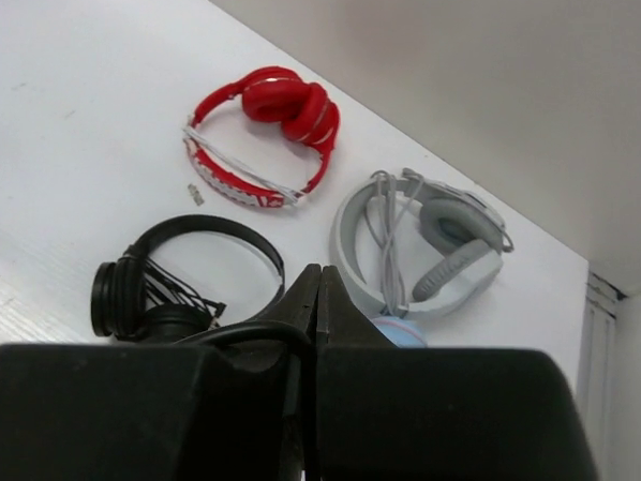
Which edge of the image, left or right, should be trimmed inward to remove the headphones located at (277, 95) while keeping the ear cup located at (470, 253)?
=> left
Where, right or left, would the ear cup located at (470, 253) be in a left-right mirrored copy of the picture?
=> left
